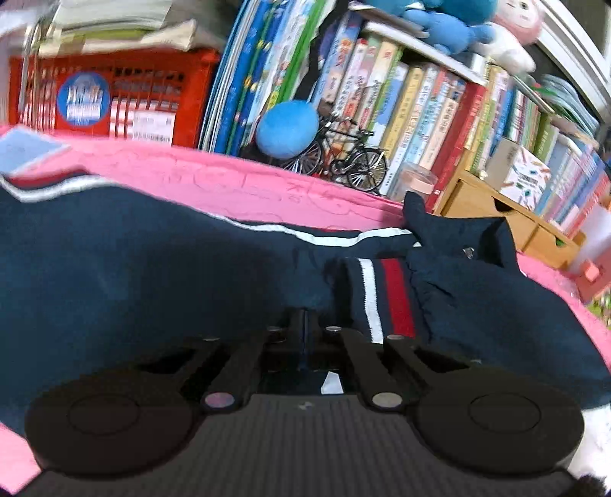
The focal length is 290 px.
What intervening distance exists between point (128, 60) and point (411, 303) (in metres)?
0.384

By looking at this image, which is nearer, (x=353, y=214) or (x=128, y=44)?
(x=128, y=44)

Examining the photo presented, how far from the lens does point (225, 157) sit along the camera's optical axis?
31.1 centimetres

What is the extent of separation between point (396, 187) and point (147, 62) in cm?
37.9

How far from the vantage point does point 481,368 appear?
0.211 feet

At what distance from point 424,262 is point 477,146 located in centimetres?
34.6

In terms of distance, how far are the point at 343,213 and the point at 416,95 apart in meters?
0.221

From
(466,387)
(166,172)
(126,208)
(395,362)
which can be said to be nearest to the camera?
(466,387)

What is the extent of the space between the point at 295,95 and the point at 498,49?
374 mm

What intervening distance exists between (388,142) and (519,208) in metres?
0.279

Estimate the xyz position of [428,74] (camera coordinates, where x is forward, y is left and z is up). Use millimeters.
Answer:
(326, -179, 248)

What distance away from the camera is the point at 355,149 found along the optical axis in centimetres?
38.1

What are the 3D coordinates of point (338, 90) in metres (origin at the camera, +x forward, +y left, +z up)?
(0.333, -0.046, 0.205)

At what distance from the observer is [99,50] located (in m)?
0.170

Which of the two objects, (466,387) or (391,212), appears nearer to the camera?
(466,387)

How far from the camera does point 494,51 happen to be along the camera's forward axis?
0.314m

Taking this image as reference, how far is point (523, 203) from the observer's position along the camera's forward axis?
0.403 metres

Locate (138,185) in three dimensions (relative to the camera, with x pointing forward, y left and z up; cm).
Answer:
(23.4, 15.8, 5.9)

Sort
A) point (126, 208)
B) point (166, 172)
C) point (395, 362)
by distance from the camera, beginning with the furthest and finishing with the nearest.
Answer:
point (166, 172), point (126, 208), point (395, 362)

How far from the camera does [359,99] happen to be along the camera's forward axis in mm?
347

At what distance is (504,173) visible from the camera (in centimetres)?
38.3

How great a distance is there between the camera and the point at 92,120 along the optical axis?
0.889 ft

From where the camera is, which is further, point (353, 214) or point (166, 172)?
point (353, 214)
